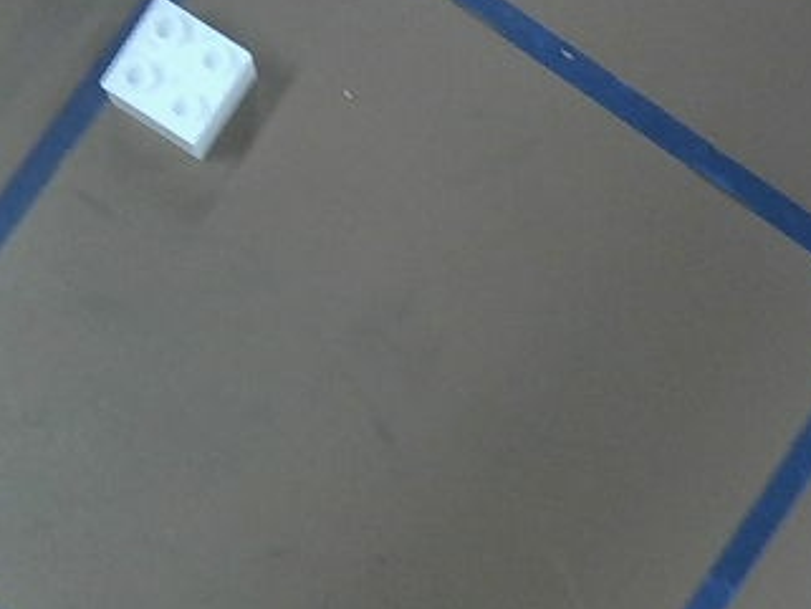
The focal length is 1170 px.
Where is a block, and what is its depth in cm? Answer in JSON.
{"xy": [178, 74], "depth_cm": 34.0}
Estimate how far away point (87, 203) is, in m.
0.356
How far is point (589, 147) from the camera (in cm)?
36.0
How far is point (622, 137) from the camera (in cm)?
36.0
